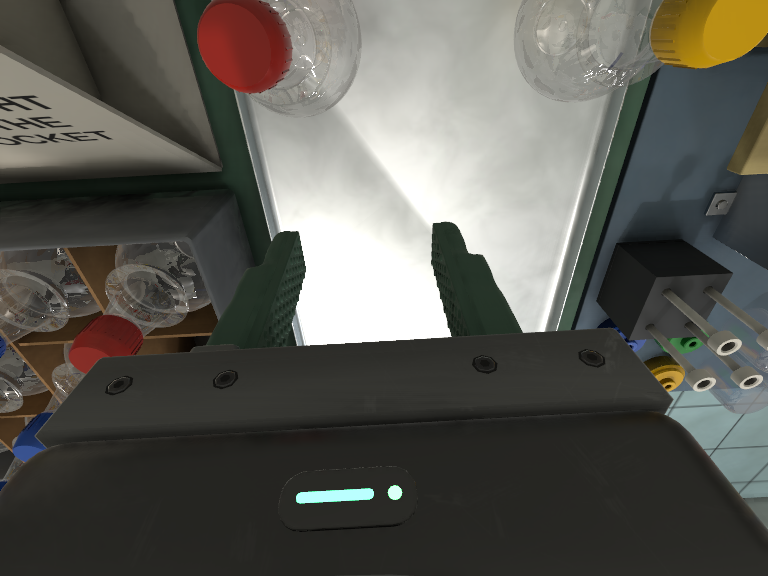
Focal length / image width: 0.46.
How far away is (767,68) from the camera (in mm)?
312

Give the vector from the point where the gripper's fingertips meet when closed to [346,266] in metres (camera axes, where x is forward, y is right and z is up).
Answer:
(0.244, -0.034, 0.006)

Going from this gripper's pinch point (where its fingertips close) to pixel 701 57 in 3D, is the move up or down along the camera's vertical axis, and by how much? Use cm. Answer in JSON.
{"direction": "up", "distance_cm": 7.9}

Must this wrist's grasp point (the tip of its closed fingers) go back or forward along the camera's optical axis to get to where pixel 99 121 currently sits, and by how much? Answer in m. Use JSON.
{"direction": "forward", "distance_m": 0.053}

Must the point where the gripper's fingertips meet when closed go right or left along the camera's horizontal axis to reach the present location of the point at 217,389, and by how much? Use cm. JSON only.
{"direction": "left", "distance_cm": 2.4}

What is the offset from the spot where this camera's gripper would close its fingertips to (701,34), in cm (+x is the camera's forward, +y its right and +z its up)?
(-1.3, 13.6, 8.5)

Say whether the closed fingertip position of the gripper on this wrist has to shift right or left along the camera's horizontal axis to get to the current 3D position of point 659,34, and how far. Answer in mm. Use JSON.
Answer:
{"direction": "right", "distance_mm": 132}

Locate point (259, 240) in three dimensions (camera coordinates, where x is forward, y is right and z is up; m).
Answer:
(0.390, -0.131, 0.050)

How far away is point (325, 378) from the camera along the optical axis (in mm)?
71

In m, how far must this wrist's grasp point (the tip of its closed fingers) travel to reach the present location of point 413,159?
0.209

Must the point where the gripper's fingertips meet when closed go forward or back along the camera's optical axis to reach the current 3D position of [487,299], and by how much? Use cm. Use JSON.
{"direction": "back", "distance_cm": 5.4}

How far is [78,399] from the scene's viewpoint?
6.9cm

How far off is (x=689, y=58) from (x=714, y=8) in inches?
0.74

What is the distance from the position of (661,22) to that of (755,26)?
0.109 feet

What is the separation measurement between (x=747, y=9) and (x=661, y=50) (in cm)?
2.9

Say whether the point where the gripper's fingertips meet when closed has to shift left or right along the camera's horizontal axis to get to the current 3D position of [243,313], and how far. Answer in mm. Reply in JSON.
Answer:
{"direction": "left", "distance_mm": 34}

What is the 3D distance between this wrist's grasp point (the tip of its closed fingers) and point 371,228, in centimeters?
22.3

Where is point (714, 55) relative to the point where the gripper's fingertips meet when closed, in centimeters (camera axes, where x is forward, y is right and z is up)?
(-0.9, 14.5, 7.9)

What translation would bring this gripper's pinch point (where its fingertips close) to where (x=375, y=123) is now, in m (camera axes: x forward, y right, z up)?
(0.161, 0.000, 0.126)

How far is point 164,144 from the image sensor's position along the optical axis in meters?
0.261
